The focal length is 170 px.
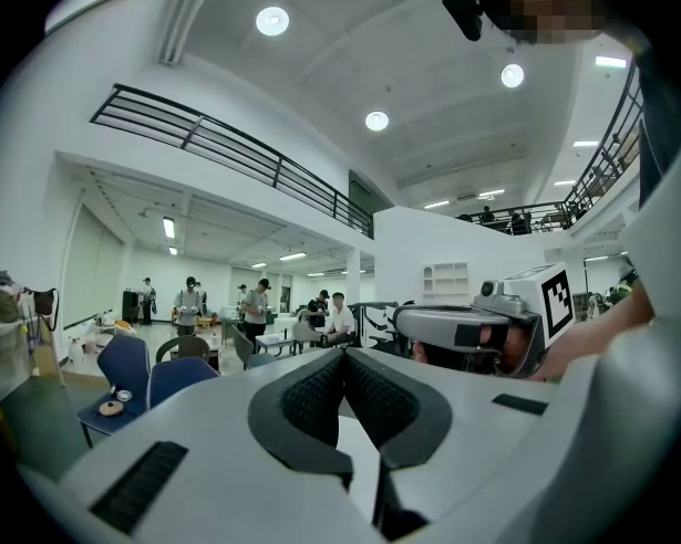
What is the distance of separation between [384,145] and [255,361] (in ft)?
23.815

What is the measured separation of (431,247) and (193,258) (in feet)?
29.993

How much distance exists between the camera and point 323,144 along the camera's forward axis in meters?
4.144

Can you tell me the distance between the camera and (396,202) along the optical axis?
7.390 meters

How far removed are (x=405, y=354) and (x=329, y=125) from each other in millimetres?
5930

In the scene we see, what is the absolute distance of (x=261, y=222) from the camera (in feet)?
11.029

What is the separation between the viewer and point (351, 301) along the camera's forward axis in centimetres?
445.4

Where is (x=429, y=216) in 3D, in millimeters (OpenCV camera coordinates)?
(2515, -1584, 4283)

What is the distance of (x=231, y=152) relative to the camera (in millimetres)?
2271

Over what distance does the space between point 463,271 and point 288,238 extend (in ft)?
14.894

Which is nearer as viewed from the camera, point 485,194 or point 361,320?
point 361,320

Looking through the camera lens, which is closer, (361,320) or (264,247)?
(361,320)

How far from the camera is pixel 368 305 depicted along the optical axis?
3.477 meters

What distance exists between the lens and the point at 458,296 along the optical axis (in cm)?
342.9

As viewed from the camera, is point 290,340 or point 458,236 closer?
point 290,340

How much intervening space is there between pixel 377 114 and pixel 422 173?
13.661ft

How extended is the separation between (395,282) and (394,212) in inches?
88.34

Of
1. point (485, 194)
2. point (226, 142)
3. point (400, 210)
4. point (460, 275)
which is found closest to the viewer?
point (226, 142)

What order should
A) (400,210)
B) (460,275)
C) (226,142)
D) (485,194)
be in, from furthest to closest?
(485,194), (400,210), (460,275), (226,142)

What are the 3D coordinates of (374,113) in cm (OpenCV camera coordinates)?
(88.4, -412.7, 328.9)

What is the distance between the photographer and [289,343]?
2.650 m

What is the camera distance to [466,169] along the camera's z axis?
221.45 inches

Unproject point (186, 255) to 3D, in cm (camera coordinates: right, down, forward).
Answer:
(-673.6, -66.2, 581.0)
